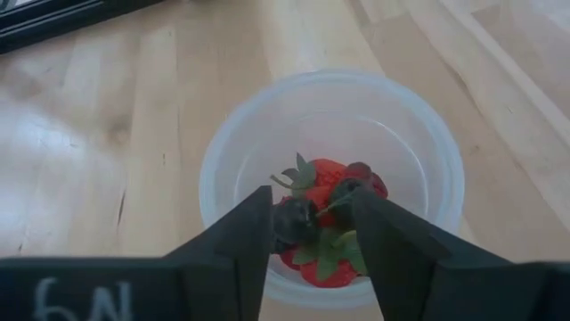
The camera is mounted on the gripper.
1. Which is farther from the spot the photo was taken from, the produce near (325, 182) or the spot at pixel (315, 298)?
the produce near (325, 182)
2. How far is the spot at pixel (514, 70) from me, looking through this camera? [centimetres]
22.0 cm
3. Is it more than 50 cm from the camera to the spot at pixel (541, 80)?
no
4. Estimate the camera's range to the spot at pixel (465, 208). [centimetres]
17.9 cm
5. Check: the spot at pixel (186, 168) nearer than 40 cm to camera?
yes
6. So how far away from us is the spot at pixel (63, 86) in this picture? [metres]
0.329 m
